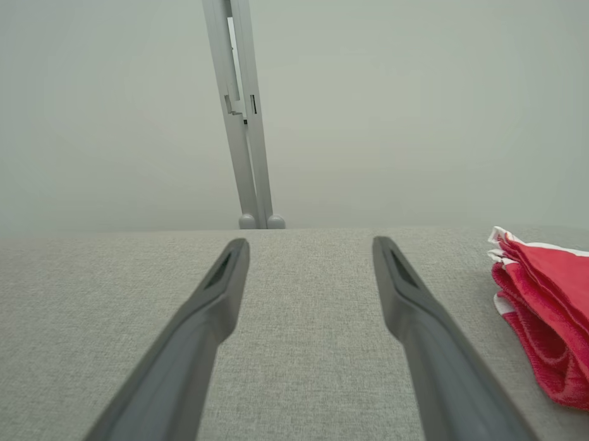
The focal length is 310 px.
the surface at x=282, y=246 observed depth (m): 0.369
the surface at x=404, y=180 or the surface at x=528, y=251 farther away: surface at x=404, y=180
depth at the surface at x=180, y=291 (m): 0.302
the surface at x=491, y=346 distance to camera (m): 0.227
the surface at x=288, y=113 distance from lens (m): 0.611
